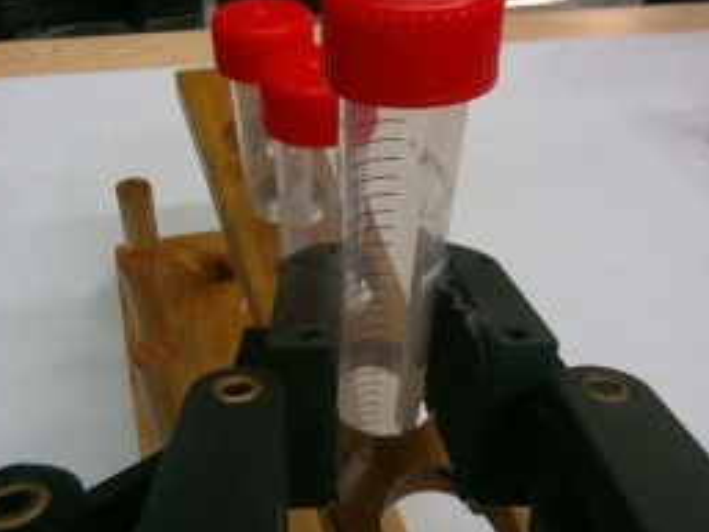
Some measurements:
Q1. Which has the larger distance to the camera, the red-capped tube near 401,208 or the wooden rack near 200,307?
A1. The more distant is the wooden rack.

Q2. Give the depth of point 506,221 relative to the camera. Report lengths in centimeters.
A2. It's 29.7 cm away.

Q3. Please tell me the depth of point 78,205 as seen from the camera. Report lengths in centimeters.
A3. The depth is 27.1 cm.

